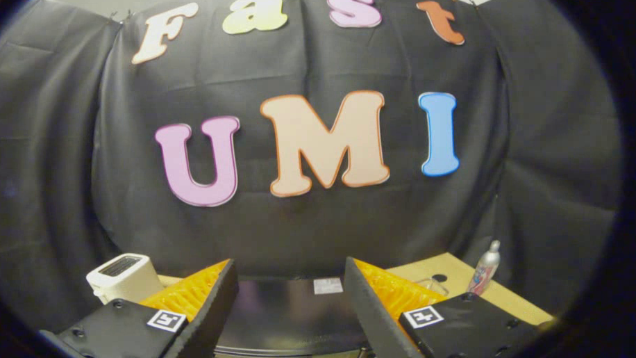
* **depth of the spot at pixel 127,135:** 57.2 cm.
* **viewer distance to the spot at pixel 445,123:** 65.2 cm.
* **closer to viewer the spot at pixel 272,251 vs the spot at pixel 135,267:** The spot at pixel 135,267.
